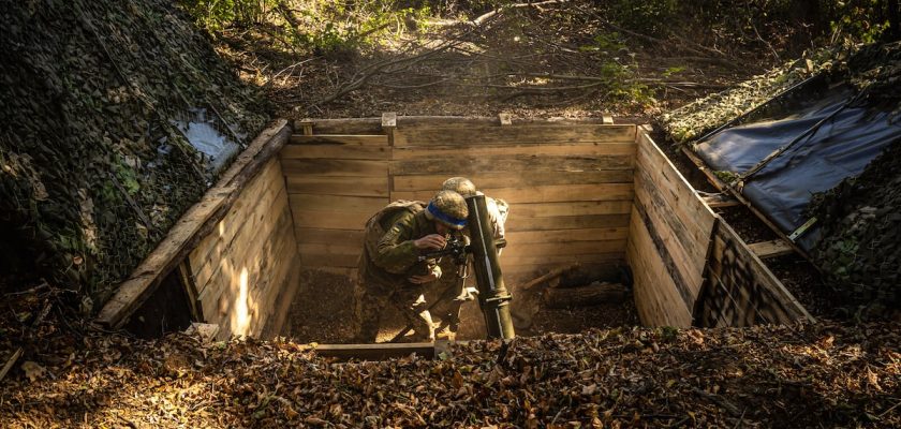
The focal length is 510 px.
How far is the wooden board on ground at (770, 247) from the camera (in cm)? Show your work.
Edges: (752, 252), (791, 245)
True span ≈ 31.8 cm
Span in pixels = √((791 − 752)² + (252 − 245)²) = 40 px
Distance = focal length × true span ÷ span in pixels = 510 × 31.8 ÷ 40 = 405.4 cm
